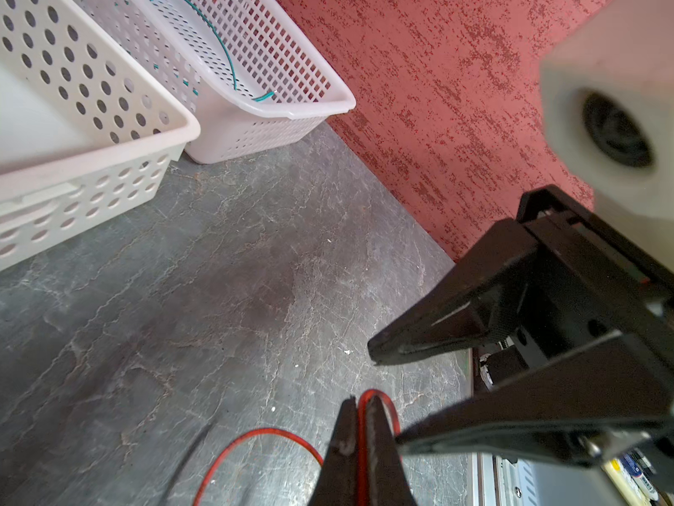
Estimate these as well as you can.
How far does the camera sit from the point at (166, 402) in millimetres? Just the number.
187
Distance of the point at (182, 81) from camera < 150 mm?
nope
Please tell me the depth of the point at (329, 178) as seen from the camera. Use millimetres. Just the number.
466
